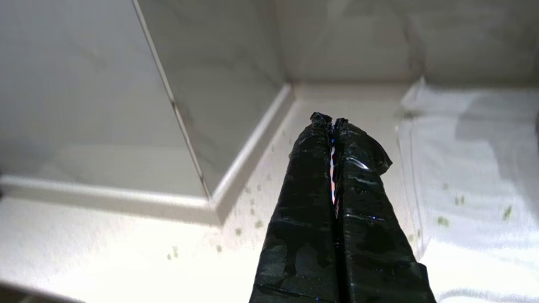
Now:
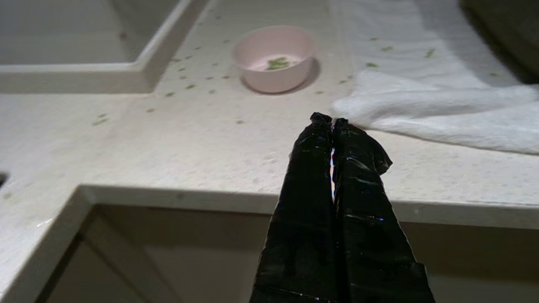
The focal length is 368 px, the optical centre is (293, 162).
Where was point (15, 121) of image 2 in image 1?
[101, 242]
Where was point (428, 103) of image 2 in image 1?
[505, 290]
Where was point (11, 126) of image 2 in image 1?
[97, 248]
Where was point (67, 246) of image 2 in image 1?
out of view
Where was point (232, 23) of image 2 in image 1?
hidden
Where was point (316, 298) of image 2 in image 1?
on the gripper
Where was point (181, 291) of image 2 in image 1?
out of view
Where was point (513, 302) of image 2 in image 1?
out of view
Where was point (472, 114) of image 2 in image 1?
out of view
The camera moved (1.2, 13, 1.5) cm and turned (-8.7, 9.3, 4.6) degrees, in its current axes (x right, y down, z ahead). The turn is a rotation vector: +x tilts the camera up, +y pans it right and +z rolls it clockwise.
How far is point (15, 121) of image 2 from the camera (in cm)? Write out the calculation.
Match in image 1: (101, 242)
Lens distortion: small
Corrected for the turn = (101, 242) rotated by (8.7, -9.3, -4.6) degrees = (29, 209)
Parallax in y = 209 - 121 = 88 px
Pixels from centre = 209 - 162 = 47 px
Depth = (focal length * move down - pixels from centre * move ahead) / parallax = (368 * 13 - 47 * 1.5) / 88 = (4784 - 70.5) / 88 = 4713.5 / 88 = 53.6 cm
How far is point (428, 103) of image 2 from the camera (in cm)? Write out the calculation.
Match in image 1: (505, 290)
Lens distortion: small
Corrected for the turn = (505, 290) rotated by (8.7, -9.3, -4.6) degrees = (432, 210)
Parallax in y = 210 - 103 = 107 px
Pixels from centre = 210 - 162 = 48 px
Depth = (focal length * move down - pixels from centre * move ahead) / parallax = (368 * 13 - 48 * 1.5) / 107 = (4784 - 72) / 107 = 4712 / 107 = 44.0 cm
